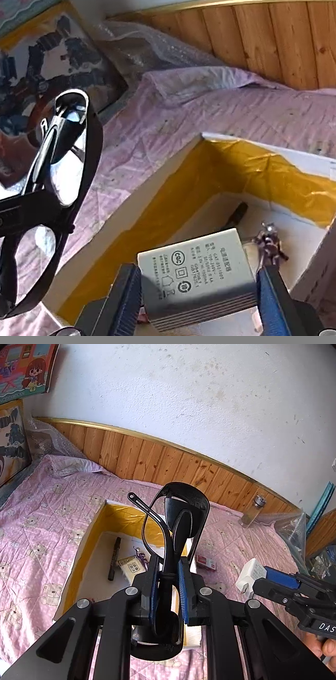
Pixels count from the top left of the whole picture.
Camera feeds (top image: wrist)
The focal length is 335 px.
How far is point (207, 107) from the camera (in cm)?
75.3
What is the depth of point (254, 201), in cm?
48.3
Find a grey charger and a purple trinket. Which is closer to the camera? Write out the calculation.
Grey charger: at (195, 277), depth ≈ 12.0 cm
Purple trinket: at (271, 245), depth ≈ 40.1 cm
Depths: 12.0 < 40.1
Answer: grey charger
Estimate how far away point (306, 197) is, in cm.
40.9
